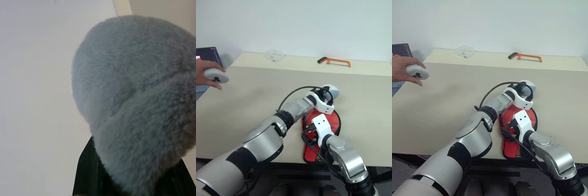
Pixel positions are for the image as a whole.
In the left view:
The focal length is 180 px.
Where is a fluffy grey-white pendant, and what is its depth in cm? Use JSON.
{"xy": [144, 99], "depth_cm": 5.7}
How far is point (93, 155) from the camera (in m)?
0.07
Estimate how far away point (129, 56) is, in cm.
6.3
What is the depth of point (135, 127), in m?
0.06
